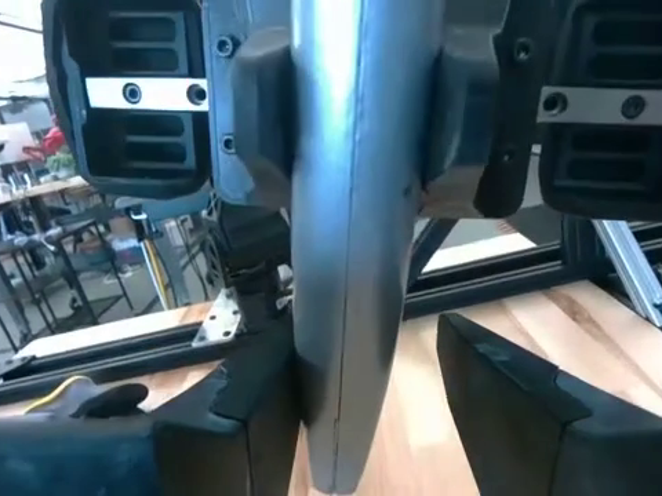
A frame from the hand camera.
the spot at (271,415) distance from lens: 6.9 centimeters.
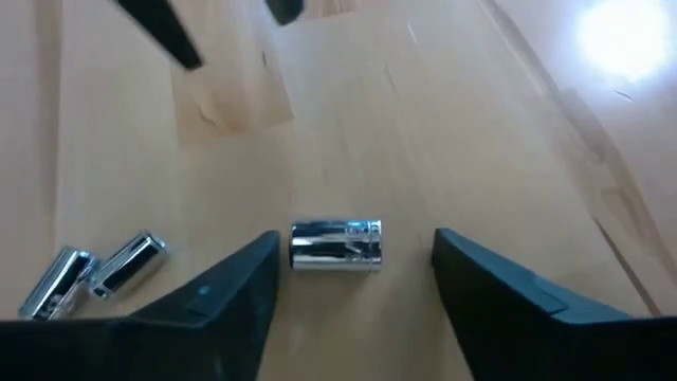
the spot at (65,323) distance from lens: 3.6 centimeters.
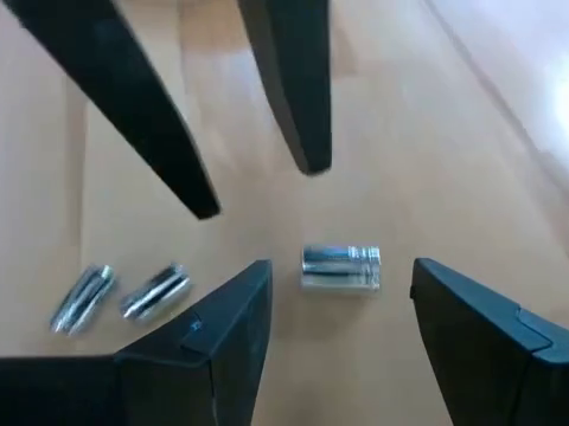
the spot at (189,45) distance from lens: 20.1 centimeters.
